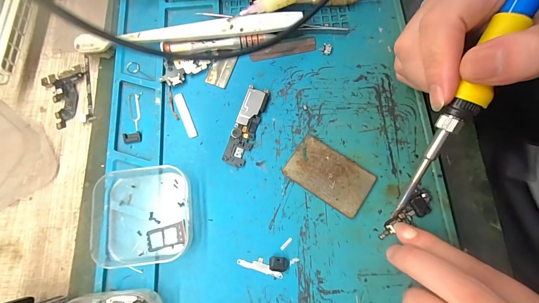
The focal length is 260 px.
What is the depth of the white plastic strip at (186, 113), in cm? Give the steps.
Endpoints: (176, 93), (194, 137)
True size ~ 3.7 cm
Apparent size = sqrt((194 - 176)**2 + (137 - 93)**2) = 48 px
Depth = focal length * true size / apparent size = 260 * 3.7 / 48 = 20.0 cm
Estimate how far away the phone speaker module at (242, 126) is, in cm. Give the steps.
Endpoints: (260, 90), (232, 165)
True size ~ 6.3 cm
Apparent size = sqrt((260 - 232)**2 + (165 - 90)**2) = 80 px
Depth = focal length * true size / apparent size = 260 * 6.3 / 80 = 20.5 cm
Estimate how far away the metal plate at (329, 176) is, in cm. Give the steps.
Endpoints: (294, 152), (365, 199)
True size ~ 6.3 cm
Apparent size = sqrt((365 - 294)**2 + (199 - 152)**2) = 85 px
Depth = focal length * true size / apparent size = 260 * 6.3 / 85 = 19.3 cm
